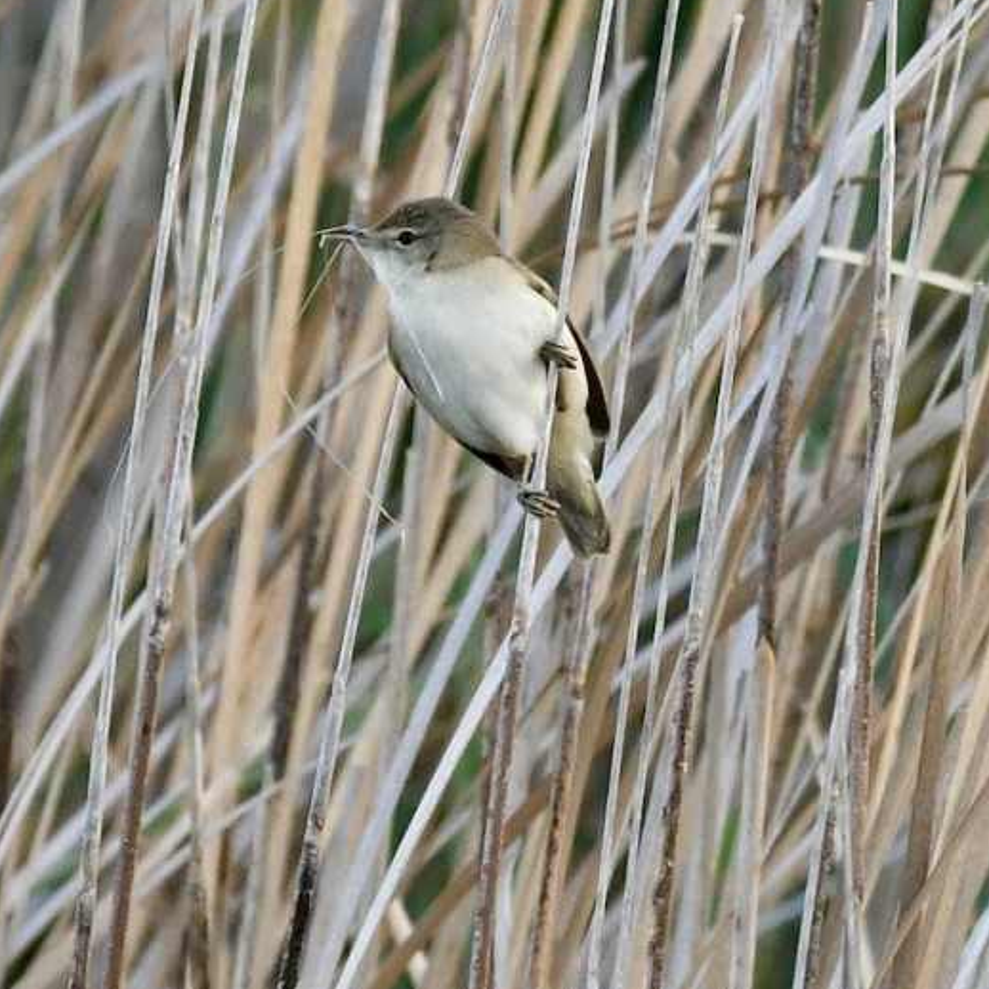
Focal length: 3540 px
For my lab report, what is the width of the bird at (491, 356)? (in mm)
My estimate is 47 mm.
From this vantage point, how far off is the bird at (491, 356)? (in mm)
It's roughly 1025 mm from the lens.
